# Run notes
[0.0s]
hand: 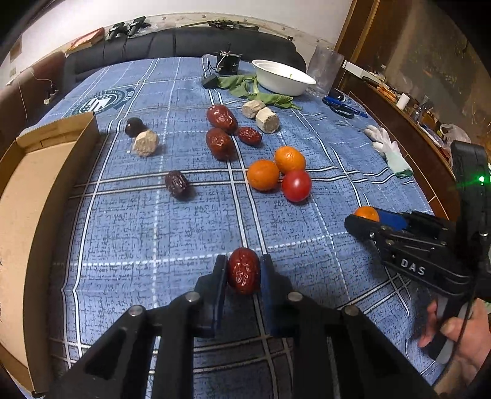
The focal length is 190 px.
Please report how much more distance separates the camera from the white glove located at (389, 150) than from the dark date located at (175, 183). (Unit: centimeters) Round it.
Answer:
13 centimeters.
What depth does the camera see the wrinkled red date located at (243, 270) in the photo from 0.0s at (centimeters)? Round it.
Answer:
11 centimeters.
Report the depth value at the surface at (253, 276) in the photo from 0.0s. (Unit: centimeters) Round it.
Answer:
11 centimeters.
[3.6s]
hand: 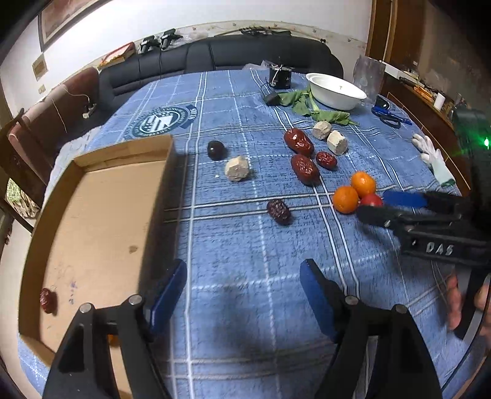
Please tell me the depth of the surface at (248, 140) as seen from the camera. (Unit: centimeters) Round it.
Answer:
26 centimeters.
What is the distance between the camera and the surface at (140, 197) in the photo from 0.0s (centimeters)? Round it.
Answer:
15 centimeters.
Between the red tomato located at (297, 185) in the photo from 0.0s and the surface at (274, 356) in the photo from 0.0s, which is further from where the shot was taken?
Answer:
The red tomato located at (297, 185) in the photo from 0.0s.
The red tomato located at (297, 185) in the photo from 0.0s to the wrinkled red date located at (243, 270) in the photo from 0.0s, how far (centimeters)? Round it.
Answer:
9 centimeters.
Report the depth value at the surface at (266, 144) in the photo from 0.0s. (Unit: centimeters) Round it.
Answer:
22 centimeters.
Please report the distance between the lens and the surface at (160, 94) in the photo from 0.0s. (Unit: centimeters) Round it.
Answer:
26 centimeters.
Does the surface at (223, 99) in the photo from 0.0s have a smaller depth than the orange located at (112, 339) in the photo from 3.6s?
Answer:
No.
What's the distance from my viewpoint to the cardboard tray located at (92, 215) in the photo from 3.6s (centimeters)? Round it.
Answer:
19 centimeters.
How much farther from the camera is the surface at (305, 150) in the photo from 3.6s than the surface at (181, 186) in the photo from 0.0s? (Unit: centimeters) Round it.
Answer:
8 centimeters.
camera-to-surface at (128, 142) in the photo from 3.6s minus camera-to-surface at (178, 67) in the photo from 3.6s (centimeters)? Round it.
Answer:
-69 centimeters.
